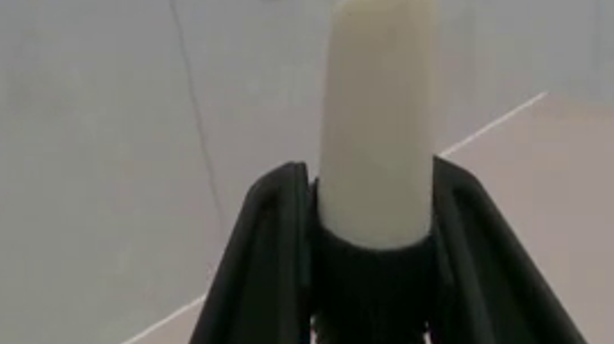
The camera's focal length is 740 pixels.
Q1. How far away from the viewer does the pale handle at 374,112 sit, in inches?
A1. About 3.7 inches.

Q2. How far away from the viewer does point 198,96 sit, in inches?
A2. About 23.8 inches.

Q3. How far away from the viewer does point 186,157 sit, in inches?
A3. About 23.9 inches.

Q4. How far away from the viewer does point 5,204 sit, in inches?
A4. About 19.8 inches.

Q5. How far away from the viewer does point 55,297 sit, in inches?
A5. About 21.3 inches.

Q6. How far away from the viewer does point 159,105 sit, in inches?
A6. About 22.8 inches.

